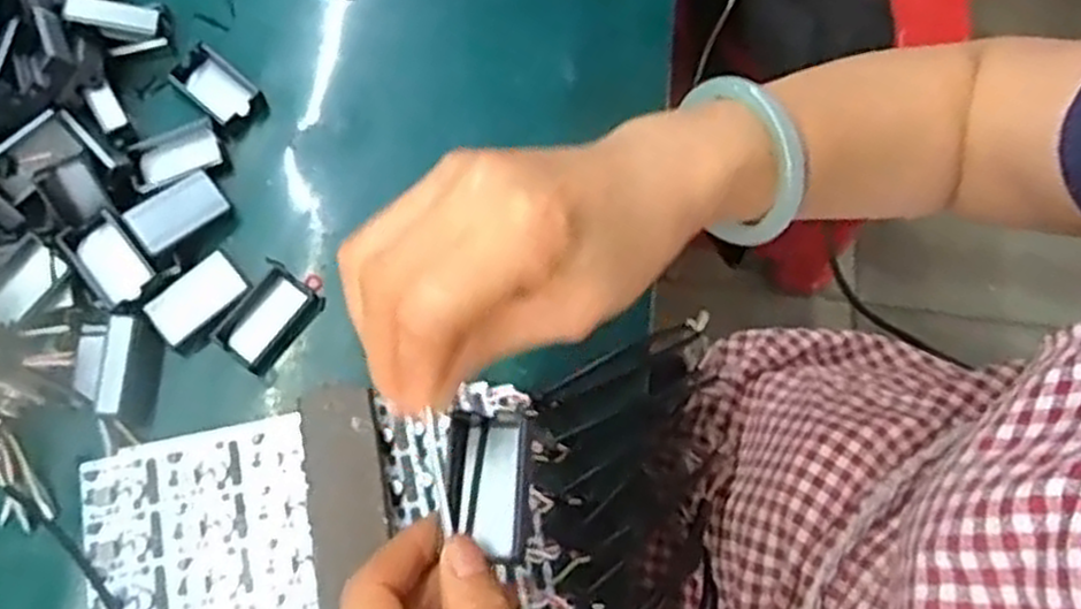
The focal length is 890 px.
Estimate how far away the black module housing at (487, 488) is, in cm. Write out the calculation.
Endpoints: (498, 414), (492, 563)
True span ≈ 5.5 cm
Apparent span = √((498 - 492)² + (563 - 414)²) = 149 px
Depth = focal length · true span / apparent span = 890 · 5.5 / 149 = 32.9 cm
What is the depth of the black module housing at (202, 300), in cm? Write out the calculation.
Endpoints: (156, 332), (238, 269)
True span ≈ 5.5 cm
Apparent span = √((238 - 156)² + (332 - 269)²) = 103 px
Depth = focal length · true span / apparent span = 890 · 5.5 / 103 = 47.5 cm
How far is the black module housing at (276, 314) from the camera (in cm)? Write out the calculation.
Endpoints: (310, 283), (240, 364)
True span ≈ 5.7 cm
Apparent span = √((310 - 240)² + (364 - 283)²) = 107 px
Depth = focal length · true span / apparent span = 890 · 5.7 / 107 = 47.4 cm
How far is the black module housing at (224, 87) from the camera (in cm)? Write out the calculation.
Endpoints: (187, 55), (256, 118)
True span ≈ 5.5 cm
Apparent span = √((256 - 187)² + (118 - 55)²) = 93 px
Depth = focal length · true span / apparent span = 890 · 5.5 / 93 = 52.6 cm
